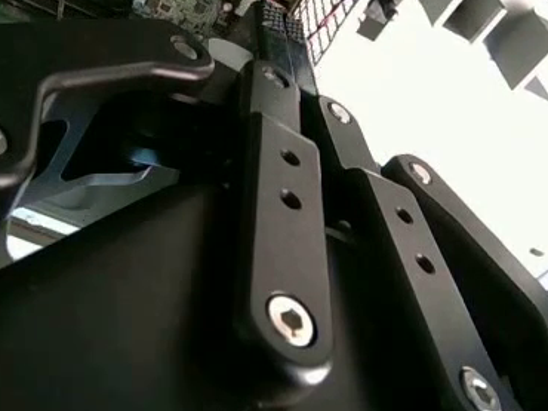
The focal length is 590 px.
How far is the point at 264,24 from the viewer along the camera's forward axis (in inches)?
6.09

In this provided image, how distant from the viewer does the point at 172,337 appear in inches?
2.73

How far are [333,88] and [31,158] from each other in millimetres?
150

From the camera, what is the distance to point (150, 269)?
0.246 ft

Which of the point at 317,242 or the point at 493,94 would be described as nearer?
the point at 317,242

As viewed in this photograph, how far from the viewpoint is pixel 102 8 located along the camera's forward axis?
0.341 metres

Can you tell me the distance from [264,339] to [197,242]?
2.2 cm

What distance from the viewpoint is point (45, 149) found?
3.75 inches

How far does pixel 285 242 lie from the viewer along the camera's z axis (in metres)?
0.081

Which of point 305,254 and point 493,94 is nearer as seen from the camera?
point 305,254

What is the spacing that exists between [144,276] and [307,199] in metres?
0.030

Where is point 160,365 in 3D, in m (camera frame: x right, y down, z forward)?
(-0.013, 0.018, 0.066)

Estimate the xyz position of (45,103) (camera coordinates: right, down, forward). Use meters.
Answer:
(-0.034, -0.015, 0.085)

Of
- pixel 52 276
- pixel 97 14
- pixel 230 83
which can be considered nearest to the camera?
pixel 52 276

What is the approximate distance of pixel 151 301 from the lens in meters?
0.071

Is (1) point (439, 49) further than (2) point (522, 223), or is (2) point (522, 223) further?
(2) point (522, 223)

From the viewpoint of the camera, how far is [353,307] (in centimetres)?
9.1

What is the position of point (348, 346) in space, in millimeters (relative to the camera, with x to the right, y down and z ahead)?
(10, 19, 84)

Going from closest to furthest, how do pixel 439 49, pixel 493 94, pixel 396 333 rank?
pixel 396 333 → pixel 439 49 → pixel 493 94

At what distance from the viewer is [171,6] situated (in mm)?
344

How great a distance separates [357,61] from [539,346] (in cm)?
12.6

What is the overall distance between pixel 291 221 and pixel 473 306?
4.8 cm
